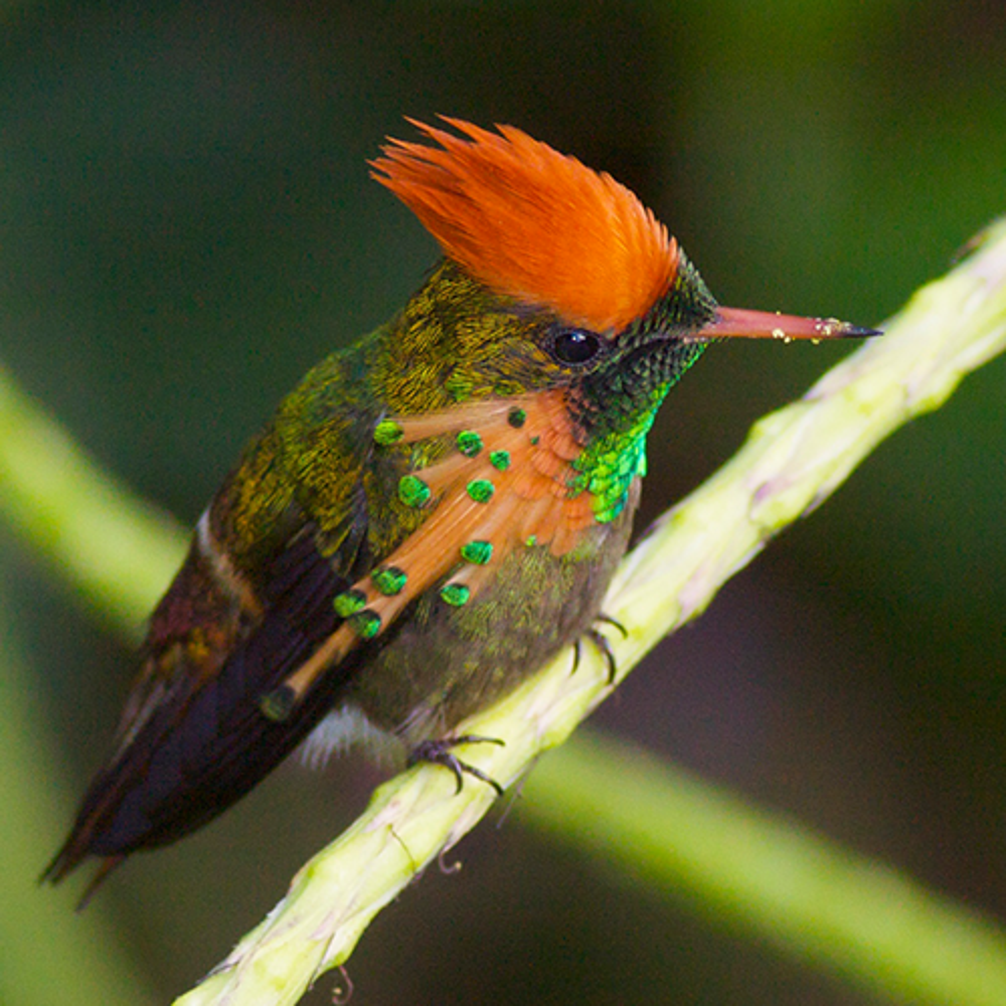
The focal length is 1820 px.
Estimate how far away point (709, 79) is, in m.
0.166
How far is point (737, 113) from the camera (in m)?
0.168
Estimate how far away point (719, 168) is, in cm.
16.7
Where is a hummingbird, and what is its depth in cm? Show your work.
Location: (419, 491)
Edge pixels: (87, 896), (642, 208)
Span in pixels = √((642 - 87)² + (896 - 208)²) = 884 px
True span ≈ 5.9 cm
Depth = focal length × true span / span in pixels = 1820 × 5.9 / 884 = 12.1 cm
